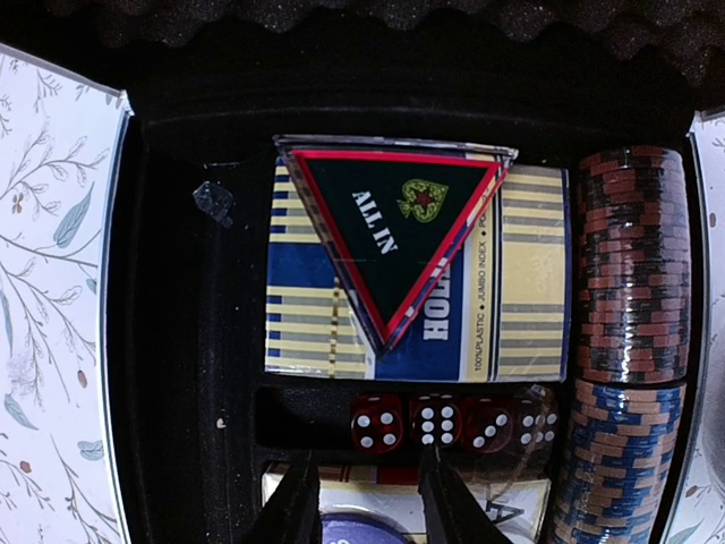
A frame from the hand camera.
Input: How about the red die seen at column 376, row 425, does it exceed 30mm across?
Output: no
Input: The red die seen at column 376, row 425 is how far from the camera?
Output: Roughly 110mm.
